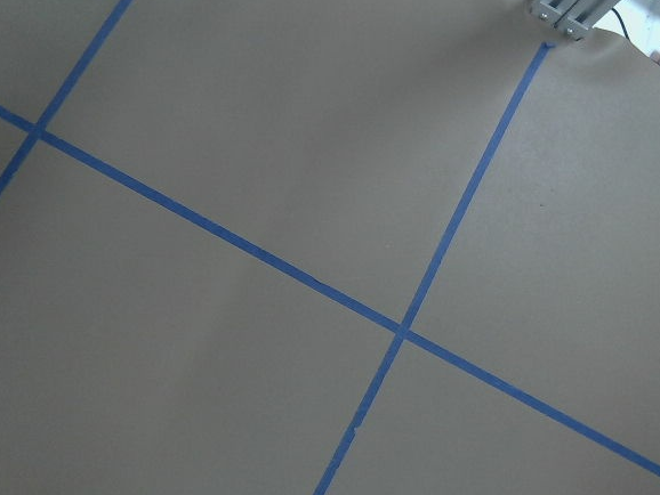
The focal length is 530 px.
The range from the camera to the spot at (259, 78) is 54.2cm.
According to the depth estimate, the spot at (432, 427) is 51.4cm from the camera.
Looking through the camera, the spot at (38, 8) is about 52.7cm away.
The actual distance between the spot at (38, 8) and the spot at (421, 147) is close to 40.5cm.
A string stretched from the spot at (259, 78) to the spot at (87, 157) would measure 18.5cm.
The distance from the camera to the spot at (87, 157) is 51.4cm.
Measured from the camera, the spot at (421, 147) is 55.1cm away.
